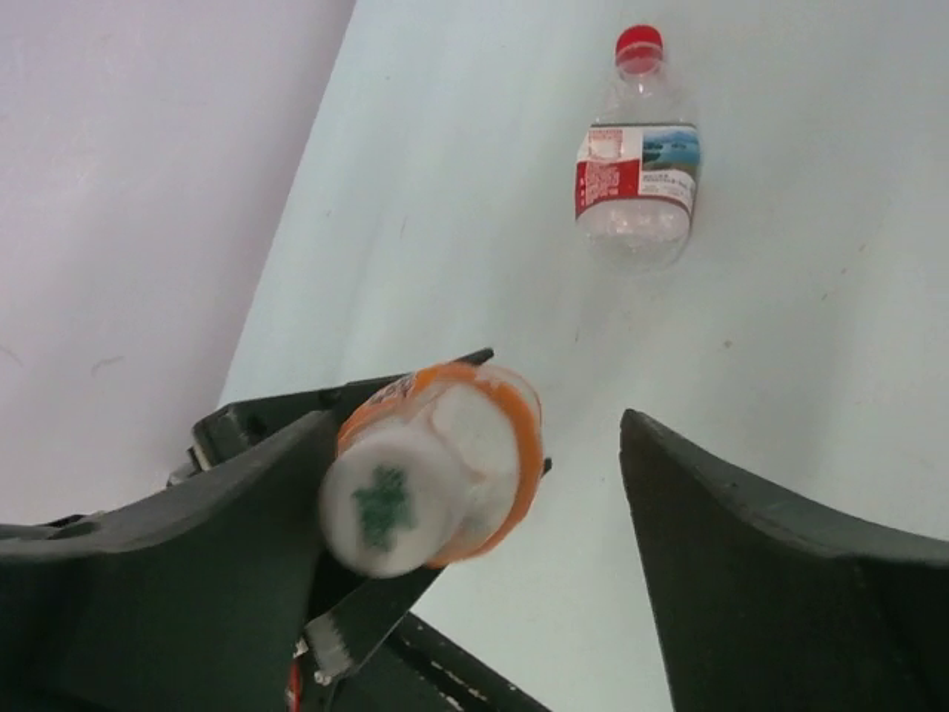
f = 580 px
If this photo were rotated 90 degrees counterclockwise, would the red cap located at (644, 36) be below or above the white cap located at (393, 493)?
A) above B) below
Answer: A
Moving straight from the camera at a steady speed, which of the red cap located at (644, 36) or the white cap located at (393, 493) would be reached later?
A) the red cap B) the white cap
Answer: A
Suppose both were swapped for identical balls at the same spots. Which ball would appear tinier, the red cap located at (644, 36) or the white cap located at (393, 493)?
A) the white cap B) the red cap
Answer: B
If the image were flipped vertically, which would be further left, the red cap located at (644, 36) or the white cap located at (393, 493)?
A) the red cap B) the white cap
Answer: B
